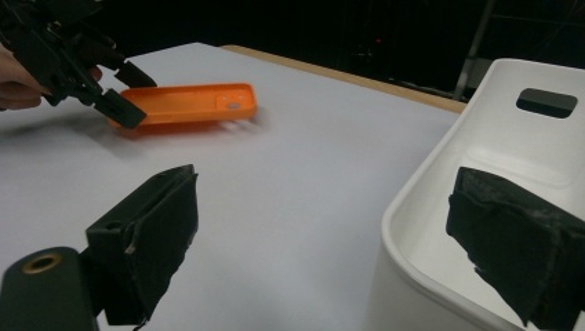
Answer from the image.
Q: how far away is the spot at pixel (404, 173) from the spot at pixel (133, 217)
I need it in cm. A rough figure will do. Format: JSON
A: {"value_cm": 26}
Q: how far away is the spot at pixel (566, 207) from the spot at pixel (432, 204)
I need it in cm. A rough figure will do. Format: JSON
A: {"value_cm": 11}
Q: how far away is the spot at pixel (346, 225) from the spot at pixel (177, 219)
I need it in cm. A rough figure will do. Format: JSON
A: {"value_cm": 17}
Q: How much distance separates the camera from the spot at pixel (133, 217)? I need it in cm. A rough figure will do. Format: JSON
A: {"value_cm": 6}
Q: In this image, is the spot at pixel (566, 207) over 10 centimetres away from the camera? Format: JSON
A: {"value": true}
